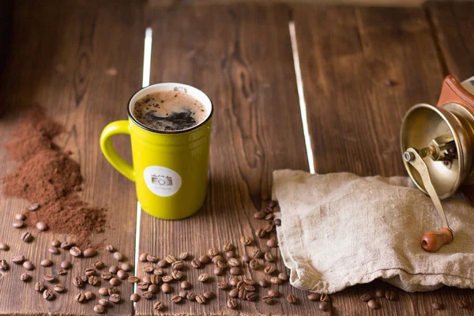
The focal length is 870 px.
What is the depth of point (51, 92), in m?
1.034
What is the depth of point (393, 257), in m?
0.815
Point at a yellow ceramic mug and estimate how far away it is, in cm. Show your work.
Location: (165, 159)
Edge pixels: (148, 86), (178, 219)
Apparent size = sqrt((178 - 148)**2 + (219 - 86)**2) = 136 px
Real size ~ 13.2 cm
Depth = focal length * real size / apparent size = 870 * 13.2 / 136 = 84.4 cm
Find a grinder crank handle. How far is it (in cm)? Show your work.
Location: (445, 231)
Edge pixels: (411, 148), (441, 246)
Apparent size = sqrt((441 - 411)**2 + (246 - 148)**2) = 102 px
Real size ~ 9.9 cm
Depth = focal length * real size / apparent size = 870 * 9.9 / 102 = 84.4 cm
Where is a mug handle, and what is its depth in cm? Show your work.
Location: (112, 152)
Edge pixels: (110, 123), (129, 179)
Apparent size = sqrt((129 - 110)**2 + (179 - 123)**2) = 59 px
Real size ~ 6.0 cm
Depth = focal length * real size / apparent size = 870 * 6.0 / 59 = 88.5 cm
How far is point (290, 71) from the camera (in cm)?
109.1
